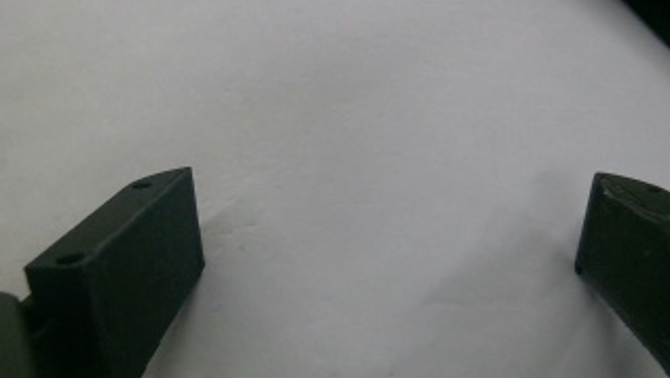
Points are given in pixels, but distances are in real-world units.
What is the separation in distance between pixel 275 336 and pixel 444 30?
0.096 metres

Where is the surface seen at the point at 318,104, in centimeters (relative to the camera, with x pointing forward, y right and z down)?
(11.9, -0.4, -2.2)

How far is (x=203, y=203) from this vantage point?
106 mm

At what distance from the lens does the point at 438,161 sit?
11.1 cm

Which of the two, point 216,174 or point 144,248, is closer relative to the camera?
point 144,248

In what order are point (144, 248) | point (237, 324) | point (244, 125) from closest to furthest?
1. point (144, 248)
2. point (237, 324)
3. point (244, 125)

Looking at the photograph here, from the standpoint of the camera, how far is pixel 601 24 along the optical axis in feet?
0.434

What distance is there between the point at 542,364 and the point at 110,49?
0.132m

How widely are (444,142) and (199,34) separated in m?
0.074

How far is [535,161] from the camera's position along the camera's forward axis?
11.1 cm

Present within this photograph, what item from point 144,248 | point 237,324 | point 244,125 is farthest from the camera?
point 244,125

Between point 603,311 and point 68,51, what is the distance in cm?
14.8

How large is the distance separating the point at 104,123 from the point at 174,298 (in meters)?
0.059

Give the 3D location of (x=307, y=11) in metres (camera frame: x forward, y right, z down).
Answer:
(0.135, -0.008, -0.051)

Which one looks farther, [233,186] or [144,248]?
[233,186]

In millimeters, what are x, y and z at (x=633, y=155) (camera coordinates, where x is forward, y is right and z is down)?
(111, 75, -9)

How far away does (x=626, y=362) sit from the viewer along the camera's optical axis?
3.48 inches

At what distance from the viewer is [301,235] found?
0.102 metres

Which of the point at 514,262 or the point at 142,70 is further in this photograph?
the point at 142,70

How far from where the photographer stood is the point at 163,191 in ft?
0.255

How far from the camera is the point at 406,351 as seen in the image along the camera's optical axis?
0.090 m

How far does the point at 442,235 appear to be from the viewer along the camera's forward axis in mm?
102

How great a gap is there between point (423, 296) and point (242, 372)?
0.040 metres
